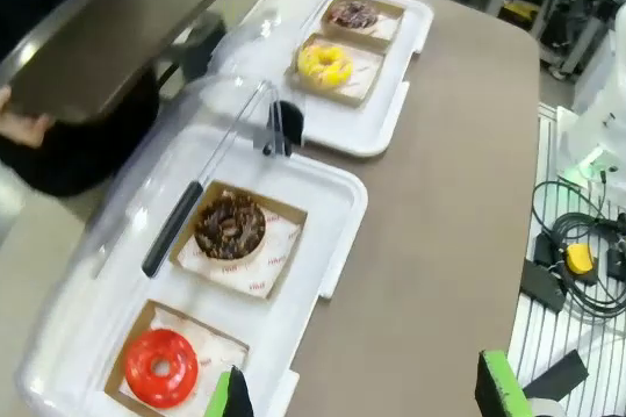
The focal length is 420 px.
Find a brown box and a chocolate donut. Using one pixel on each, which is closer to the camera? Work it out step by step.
Brown box: at (388, 11), depth ≈ 76.6 cm
Chocolate donut: at (230, 225), depth ≈ 53.5 cm
Comparison: 53.5 < 76.6
Closer: chocolate donut
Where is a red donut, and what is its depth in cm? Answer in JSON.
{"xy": [163, 346], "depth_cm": 45.8}
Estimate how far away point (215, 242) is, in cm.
52.0
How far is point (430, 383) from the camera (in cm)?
49.6
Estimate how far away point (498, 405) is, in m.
0.115
